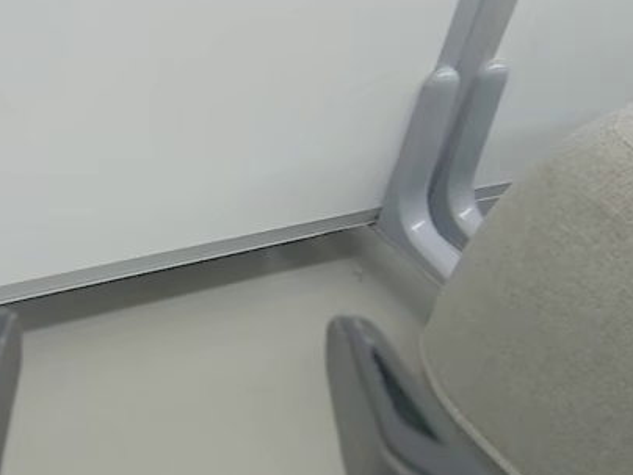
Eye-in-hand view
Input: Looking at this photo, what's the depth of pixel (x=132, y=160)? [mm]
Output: Pixel (x=132, y=160) sits about 612 mm away.
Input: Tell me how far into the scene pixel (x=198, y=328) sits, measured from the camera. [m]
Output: Approximately 0.739 m.
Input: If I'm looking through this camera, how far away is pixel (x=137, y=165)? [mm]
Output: It's about 618 mm away.
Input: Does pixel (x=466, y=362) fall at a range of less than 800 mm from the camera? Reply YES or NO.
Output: YES.
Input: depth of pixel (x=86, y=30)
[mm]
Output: 522 mm or so.
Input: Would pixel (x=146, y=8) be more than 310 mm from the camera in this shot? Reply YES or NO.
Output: YES.
